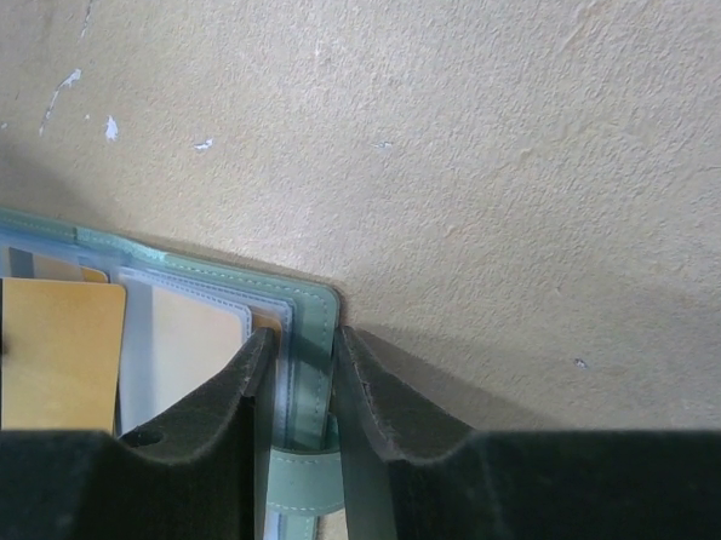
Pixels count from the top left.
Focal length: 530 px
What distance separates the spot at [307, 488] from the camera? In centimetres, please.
15.5 centimetres from the camera.
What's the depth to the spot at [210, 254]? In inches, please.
About 6.4 inches.
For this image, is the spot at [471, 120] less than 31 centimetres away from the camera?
Yes.
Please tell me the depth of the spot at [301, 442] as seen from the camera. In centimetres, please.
Roughly 15.7 centimetres.
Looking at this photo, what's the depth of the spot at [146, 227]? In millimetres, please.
Around 169 millimetres.
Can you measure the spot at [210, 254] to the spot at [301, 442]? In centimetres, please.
It's about 6.4 centimetres.
